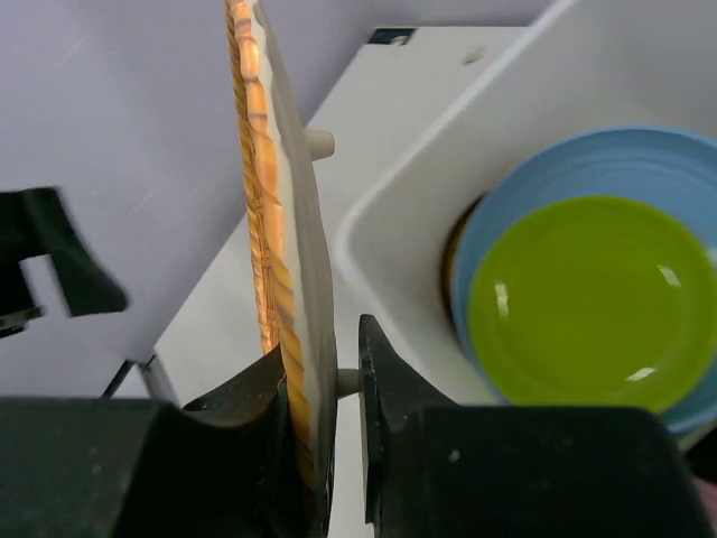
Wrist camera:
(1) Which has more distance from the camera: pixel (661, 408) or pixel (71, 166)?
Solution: pixel (71, 166)
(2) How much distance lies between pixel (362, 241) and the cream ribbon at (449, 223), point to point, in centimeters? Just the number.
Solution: Not in view.
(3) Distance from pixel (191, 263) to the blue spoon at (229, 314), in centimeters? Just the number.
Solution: No blue spoon in this image.
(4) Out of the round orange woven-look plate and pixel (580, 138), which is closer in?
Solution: round orange woven-look plate
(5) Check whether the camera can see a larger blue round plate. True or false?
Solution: True.
